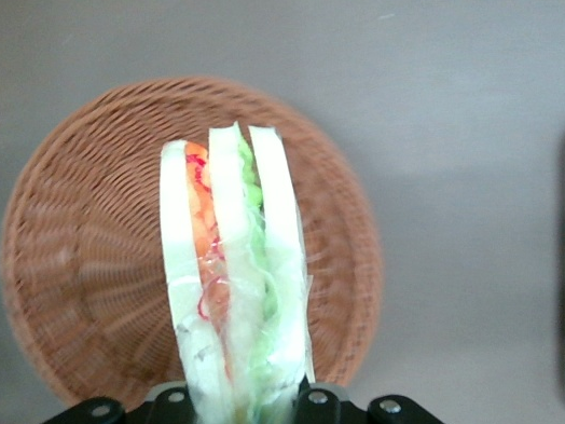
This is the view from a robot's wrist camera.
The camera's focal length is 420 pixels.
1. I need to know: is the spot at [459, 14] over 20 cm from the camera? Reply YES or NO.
YES
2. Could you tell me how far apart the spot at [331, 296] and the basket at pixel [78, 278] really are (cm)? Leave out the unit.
22.4
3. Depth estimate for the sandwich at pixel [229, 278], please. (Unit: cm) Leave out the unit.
14.2
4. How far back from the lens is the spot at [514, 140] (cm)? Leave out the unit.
33.8
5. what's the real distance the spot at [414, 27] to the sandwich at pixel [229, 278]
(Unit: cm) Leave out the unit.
28.6
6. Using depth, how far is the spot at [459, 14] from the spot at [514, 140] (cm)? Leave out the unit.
10.9
